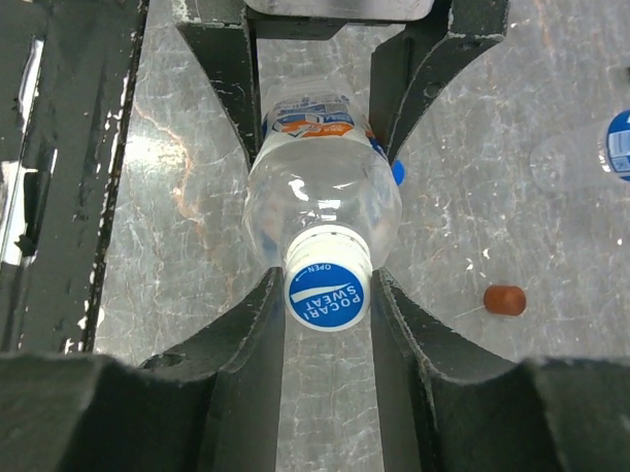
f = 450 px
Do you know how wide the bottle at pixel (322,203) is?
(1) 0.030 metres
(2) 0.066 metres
(2)

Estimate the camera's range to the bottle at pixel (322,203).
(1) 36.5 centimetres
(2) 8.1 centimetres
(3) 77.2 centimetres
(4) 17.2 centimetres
(4)

